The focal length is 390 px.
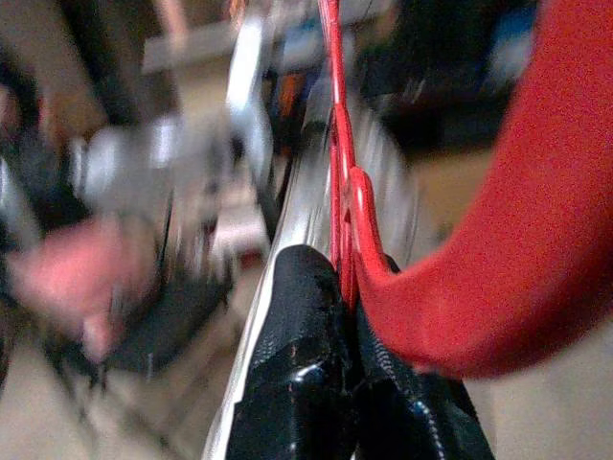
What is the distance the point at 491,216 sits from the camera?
6.0 centimetres

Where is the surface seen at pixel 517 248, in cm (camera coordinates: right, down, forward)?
(3.1, 0.3, 5.7)

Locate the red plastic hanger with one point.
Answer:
(337, 193)

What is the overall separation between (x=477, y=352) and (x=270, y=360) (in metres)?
0.033

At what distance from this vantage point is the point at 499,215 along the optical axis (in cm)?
6.0

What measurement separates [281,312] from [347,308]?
1.5 cm

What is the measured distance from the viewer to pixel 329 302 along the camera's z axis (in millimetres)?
73

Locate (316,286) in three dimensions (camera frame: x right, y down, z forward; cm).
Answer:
(0.2, 1.2, 7.5)

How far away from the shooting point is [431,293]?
0.219ft

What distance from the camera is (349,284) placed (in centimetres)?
8.4

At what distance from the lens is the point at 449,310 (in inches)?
2.51

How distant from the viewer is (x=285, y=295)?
0.073 meters

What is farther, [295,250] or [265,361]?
[295,250]

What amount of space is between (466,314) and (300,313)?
2.8 cm

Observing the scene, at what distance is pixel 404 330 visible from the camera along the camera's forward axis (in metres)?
0.069
